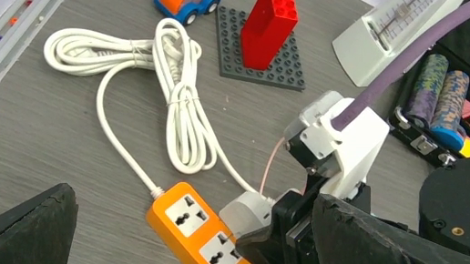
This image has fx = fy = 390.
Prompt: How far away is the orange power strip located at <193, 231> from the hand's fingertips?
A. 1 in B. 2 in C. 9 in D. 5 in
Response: C

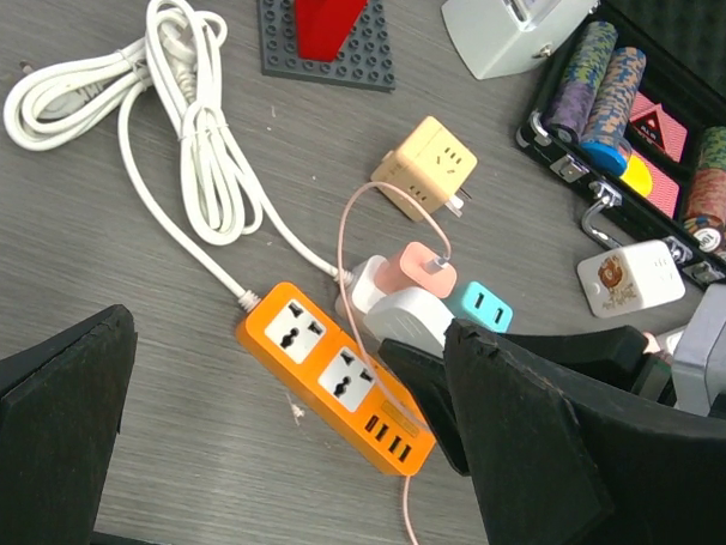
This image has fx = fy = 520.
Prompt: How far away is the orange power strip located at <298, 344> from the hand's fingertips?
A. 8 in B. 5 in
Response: A

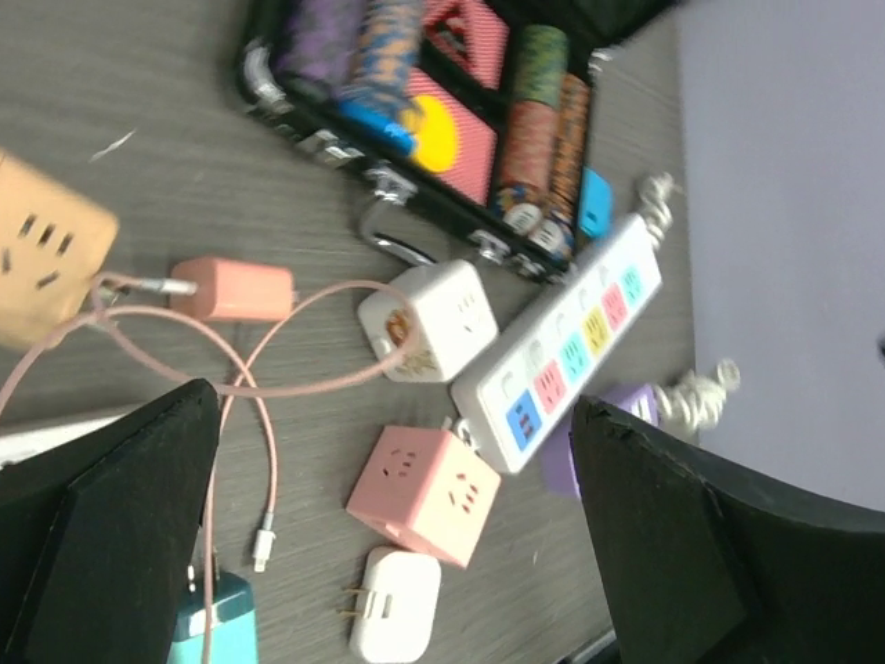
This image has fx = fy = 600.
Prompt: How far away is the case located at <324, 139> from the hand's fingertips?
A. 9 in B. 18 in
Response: A

